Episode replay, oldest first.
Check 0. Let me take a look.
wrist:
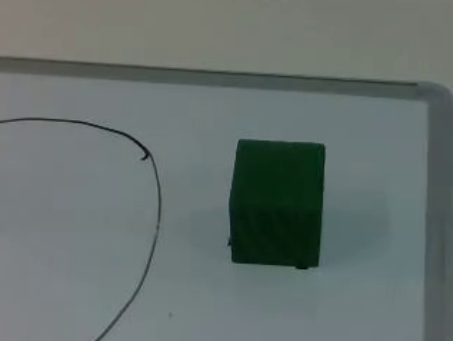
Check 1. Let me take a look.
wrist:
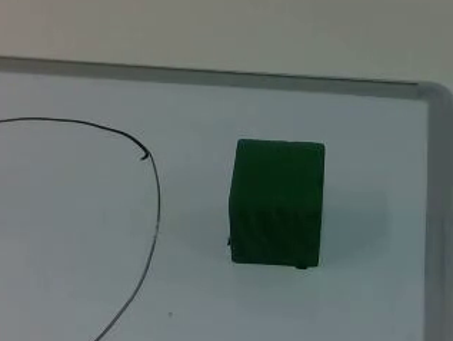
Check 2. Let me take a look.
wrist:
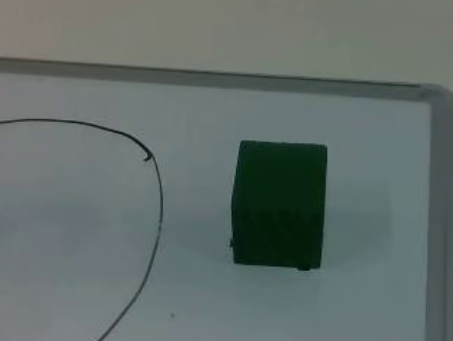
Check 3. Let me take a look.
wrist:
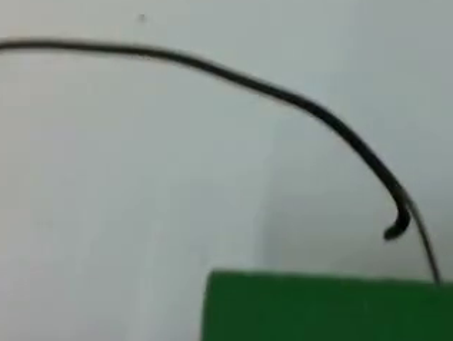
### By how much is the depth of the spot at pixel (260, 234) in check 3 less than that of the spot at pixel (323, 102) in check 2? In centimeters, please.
41.7cm

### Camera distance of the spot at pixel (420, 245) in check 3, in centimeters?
around 16.3cm

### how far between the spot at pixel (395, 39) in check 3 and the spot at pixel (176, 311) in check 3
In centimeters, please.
around 7.0cm

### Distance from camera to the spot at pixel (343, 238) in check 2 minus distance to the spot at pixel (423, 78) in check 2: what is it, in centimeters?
around -10.9cm

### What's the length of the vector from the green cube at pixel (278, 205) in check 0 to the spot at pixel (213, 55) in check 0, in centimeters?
around 21.7cm

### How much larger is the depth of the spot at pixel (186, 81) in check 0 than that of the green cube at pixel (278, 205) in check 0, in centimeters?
around 16.5cm

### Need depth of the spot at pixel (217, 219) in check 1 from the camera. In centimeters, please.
around 51.2cm

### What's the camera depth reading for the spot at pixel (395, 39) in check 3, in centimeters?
around 17.7cm

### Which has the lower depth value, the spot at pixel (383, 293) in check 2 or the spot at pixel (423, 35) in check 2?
the spot at pixel (383, 293) in check 2

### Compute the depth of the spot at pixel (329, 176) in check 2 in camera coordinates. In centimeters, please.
around 53.5cm

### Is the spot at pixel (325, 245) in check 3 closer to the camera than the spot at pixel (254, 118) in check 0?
yep

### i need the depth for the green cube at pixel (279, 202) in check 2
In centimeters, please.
around 44.8cm

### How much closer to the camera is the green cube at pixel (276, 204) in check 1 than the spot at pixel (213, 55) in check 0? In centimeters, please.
19.0cm

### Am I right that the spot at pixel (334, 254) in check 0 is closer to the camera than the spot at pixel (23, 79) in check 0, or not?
yep

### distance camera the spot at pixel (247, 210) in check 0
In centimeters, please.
around 45.0cm

